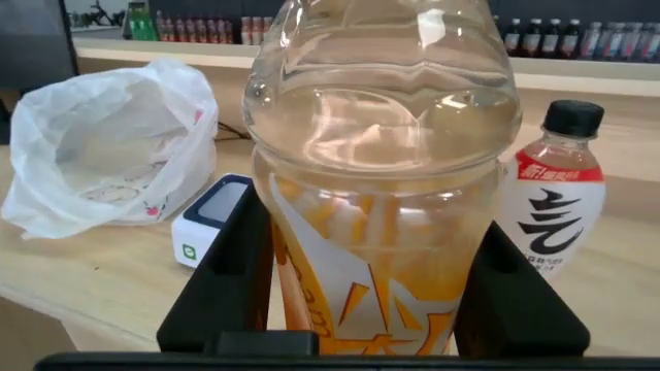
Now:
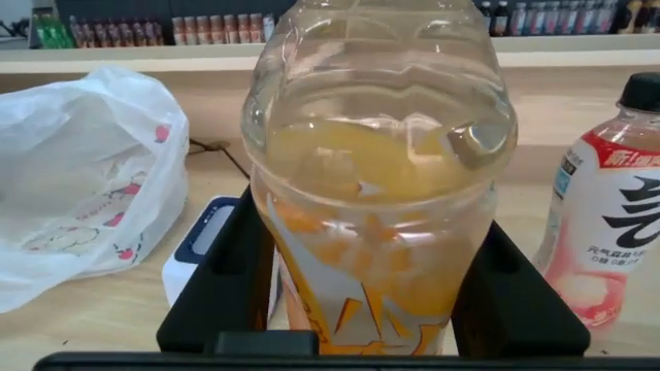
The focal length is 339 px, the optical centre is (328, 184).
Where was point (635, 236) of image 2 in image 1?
[545, 243]
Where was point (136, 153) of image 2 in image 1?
[181, 133]
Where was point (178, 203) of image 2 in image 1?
[202, 177]
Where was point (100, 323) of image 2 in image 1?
[123, 259]
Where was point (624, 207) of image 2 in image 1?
[532, 215]
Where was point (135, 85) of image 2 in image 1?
[182, 75]
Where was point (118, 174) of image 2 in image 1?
[163, 149]
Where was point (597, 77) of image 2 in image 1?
[617, 105]
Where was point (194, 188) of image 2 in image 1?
[220, 167]
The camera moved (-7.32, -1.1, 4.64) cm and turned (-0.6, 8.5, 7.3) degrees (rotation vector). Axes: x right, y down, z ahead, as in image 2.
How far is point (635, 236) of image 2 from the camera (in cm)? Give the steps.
Match in image 1: (545, 243)
Lens distortion: small
Without the rotation = (545, 243) rotated by (0.6, -8.5, -7.3) degrees = (485, 212)
Shift in x = 485 - 635 = -150 px
Pixels from centre = 485 - 328 = 157 px
Depth = (focal length * move right - pixels from centre * move ahead) / shift = (339 * (-7.32) - 157 * 4.64) / (-150) = (-2481.48 - 728.48) / (-150) = -3209.96 / (-150) = 21.4 cm
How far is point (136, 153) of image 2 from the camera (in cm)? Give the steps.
Match in image 1: (181, 133)
Lens distortion: small
Without the rotation = (181, 133) rotated by (0.6, -8.5, -7.3) degrees = (110, 149)
Shift in x = 110 - 136 = -26 px
Pixels from centre = 110 - 328 = -218 px
Depth = (focal length * move right - pixels from centre * move ahead) / shift = (339 * (-7.32) - (-218) * 4.64) / (-26) = (-2481.48 - (-1011.52)) / (-26) = -1469.96 / (-26) = 56.5 cm
